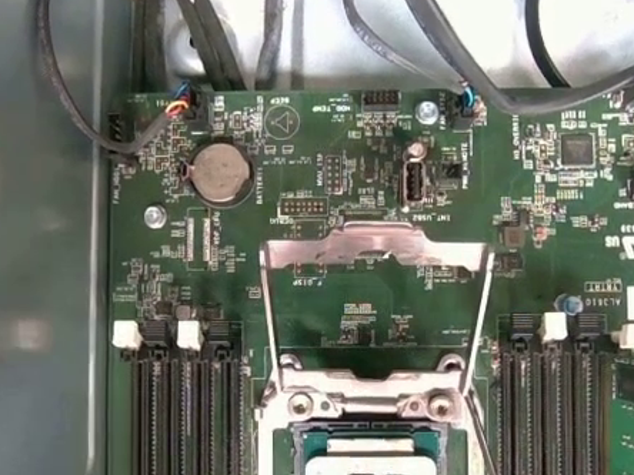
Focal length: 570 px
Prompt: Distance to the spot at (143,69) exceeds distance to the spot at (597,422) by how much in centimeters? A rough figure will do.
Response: 4 cm

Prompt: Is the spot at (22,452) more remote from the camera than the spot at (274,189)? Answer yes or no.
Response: no

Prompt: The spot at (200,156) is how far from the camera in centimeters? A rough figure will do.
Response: 20 cm

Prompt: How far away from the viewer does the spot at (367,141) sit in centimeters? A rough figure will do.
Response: 20 cm

